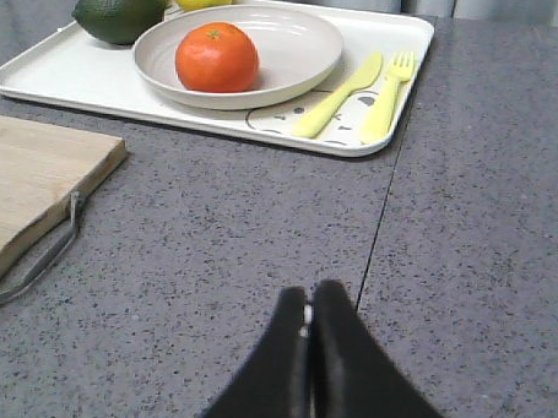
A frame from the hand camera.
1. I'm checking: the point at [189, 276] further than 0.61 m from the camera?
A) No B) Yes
A)
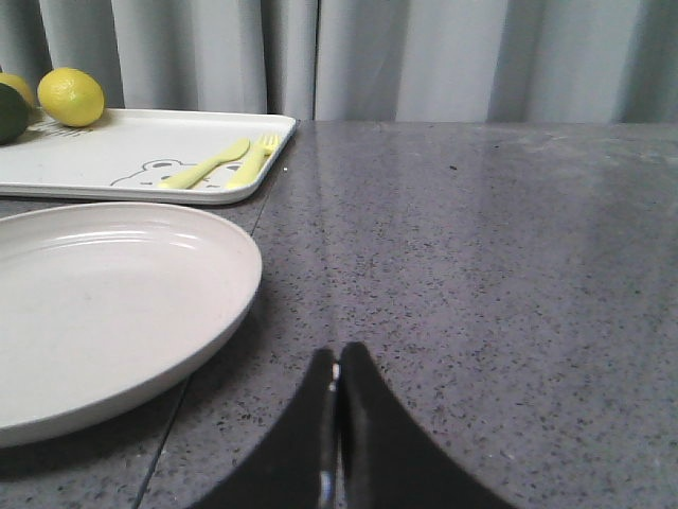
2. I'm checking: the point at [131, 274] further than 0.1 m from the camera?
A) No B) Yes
B)
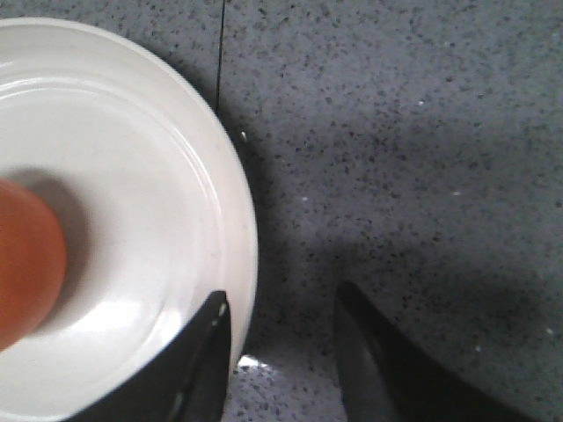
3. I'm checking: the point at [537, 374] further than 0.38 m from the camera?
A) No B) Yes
A)
